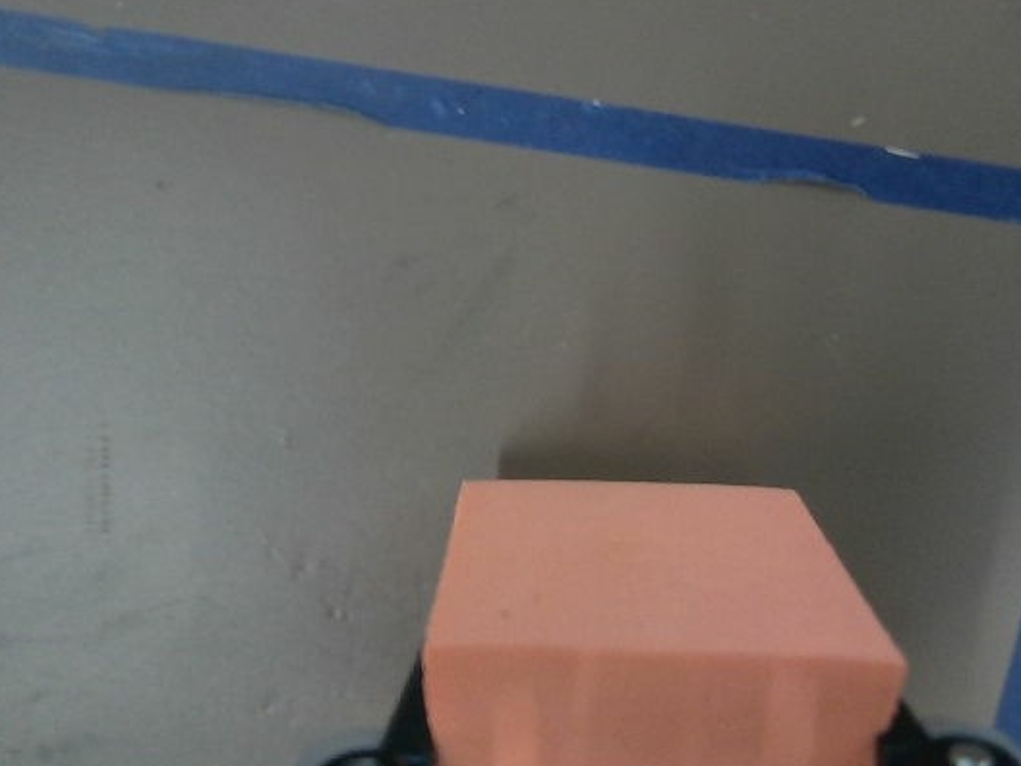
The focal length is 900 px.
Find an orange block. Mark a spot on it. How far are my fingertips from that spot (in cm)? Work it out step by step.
Where the fingertips would meet: pixel (633, 673), depth: about 16.0 cm
Orange block: pixel (646, 647), depth: about 12.1 cm
Forward = object depth - fingertip depth = 12.1 - 16.0 = -3.9 cm
Right of the fingertips: about -0.1 cm
Down from the fingertips: about -1.8 cm
Distance = sqrt(forward^2 + right^2 + down^2) = sqrt((-3.9)^2 + (-0.1)^2 + (-1.8)^2) = 4.3 cm
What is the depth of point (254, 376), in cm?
17.4
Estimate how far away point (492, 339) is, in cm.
17.3
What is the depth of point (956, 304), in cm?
17.2
